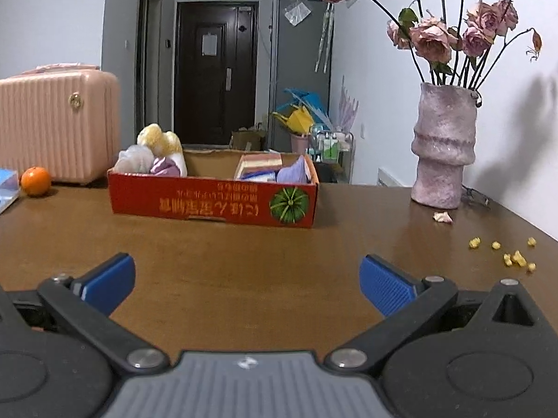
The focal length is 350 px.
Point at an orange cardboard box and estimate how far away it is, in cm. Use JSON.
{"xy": [210, 193], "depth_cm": 50.9}
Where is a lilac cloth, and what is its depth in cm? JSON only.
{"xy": [163, 166], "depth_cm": 53.4}
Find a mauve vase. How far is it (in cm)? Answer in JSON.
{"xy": [442, 145], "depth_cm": 57.0}
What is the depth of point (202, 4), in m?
4.487
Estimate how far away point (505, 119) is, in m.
0.631
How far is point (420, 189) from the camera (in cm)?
63.2
